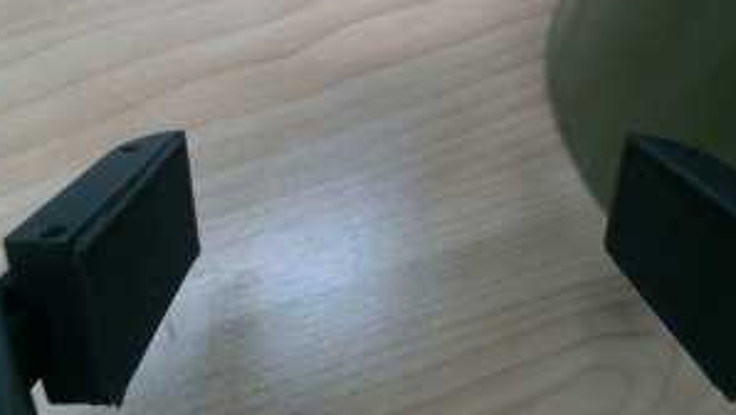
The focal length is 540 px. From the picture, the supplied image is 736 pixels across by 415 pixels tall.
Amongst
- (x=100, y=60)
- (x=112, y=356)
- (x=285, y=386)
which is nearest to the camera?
(x=112, y=356)

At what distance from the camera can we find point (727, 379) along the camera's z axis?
0.251 ft

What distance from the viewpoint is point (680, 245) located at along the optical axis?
0.085 metres

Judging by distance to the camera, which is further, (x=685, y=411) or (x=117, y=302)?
(x=685, y=411)

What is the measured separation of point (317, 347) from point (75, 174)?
75 mm

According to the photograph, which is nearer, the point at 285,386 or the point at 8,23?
the point at 285,386

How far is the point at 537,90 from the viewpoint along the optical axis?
155mm

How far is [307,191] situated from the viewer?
137mm

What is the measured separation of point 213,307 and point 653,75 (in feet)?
0.340

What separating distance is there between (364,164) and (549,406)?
0.236 feet

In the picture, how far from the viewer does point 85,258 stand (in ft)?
0.223

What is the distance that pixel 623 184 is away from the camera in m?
0.098

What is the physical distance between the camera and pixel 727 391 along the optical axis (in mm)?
77

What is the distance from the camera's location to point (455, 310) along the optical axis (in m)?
0.127

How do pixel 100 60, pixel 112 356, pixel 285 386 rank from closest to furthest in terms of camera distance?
pixel 112 356
pixel 285 386
pixel 100 60

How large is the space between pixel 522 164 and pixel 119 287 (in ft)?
0.346

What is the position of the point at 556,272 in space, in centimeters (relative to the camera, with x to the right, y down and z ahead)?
(4.7, 1.6, 13.2)

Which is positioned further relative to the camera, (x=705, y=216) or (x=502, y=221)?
(x=502, y=221)

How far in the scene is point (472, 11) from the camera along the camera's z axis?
167mm

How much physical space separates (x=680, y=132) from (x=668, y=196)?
21 millimetres

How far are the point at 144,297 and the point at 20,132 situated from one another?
84mm

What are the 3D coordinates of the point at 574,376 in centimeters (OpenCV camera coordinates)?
(4.7, 3.8, 12.2)

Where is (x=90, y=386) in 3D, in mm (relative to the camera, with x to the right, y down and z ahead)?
(-37, 24, 74)
